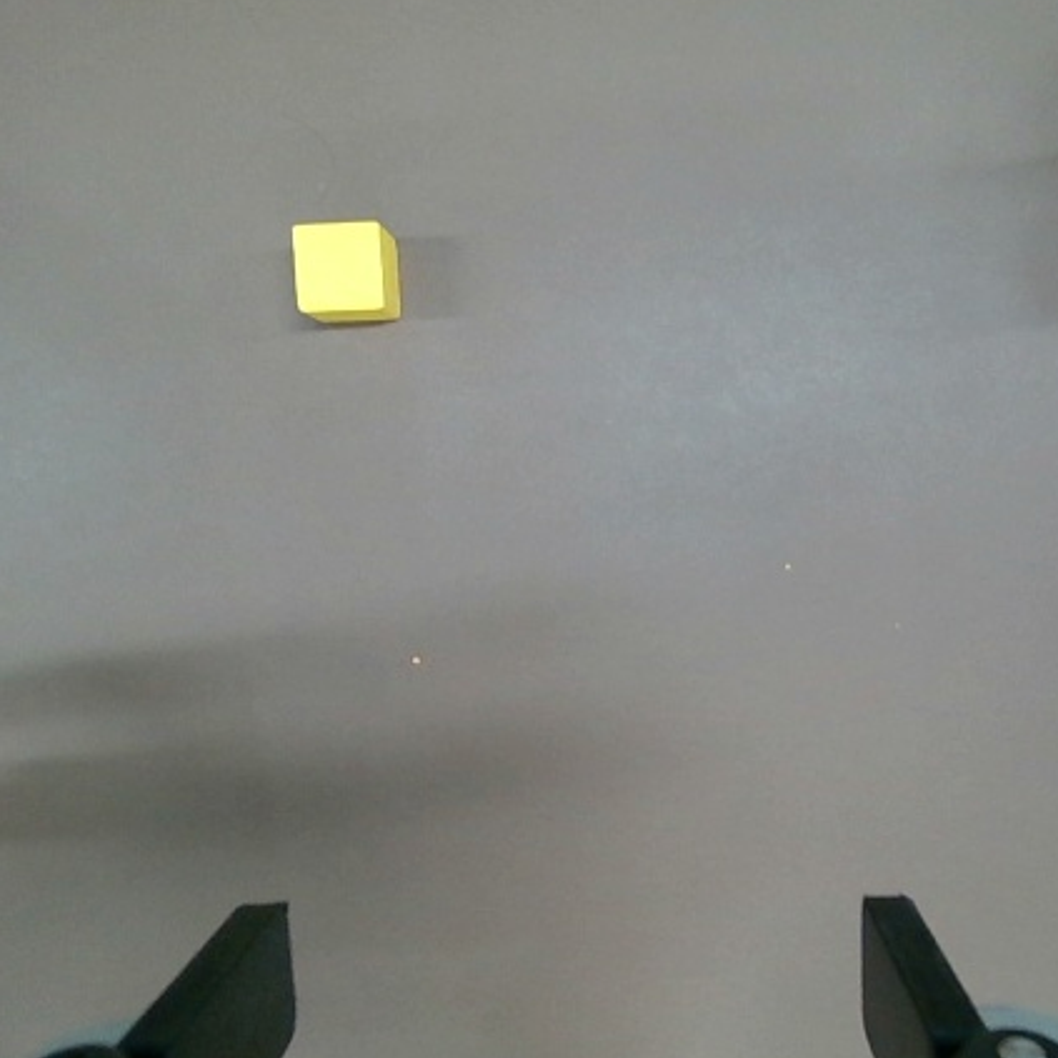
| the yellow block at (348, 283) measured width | 5.5 centimetres |
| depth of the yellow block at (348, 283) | 54.6 centimetres |
